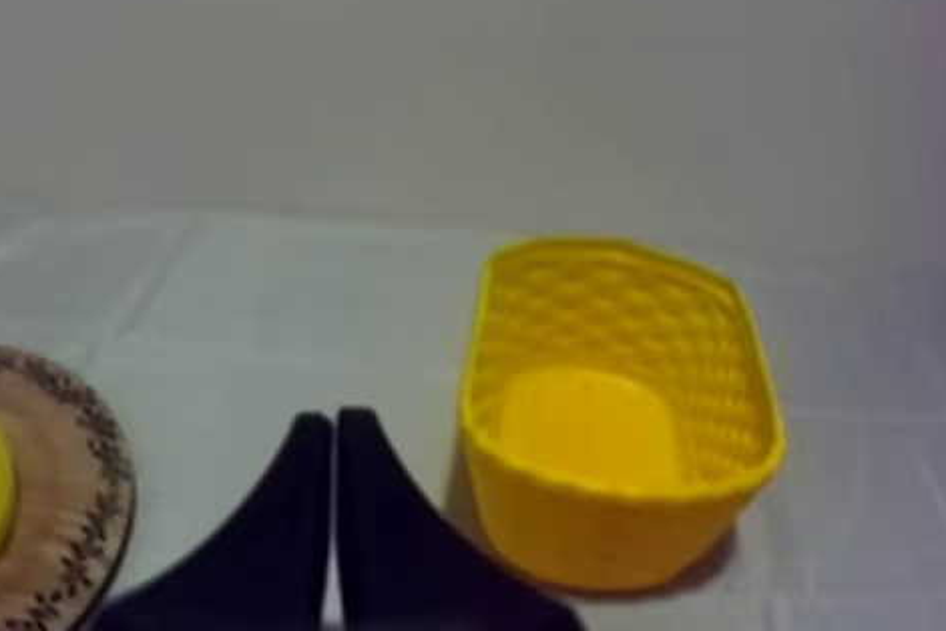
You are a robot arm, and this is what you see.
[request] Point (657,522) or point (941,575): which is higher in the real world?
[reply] Point (657,522).
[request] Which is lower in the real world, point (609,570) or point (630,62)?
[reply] Point (609,570).
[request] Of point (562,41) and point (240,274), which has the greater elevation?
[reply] Point (562,41).
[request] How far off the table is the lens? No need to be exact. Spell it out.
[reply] Fifteen inches.
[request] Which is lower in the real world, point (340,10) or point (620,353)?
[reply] Point (620,353).
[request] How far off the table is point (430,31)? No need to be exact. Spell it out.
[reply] Seven inches.
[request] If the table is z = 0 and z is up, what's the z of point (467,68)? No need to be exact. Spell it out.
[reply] Six inches.
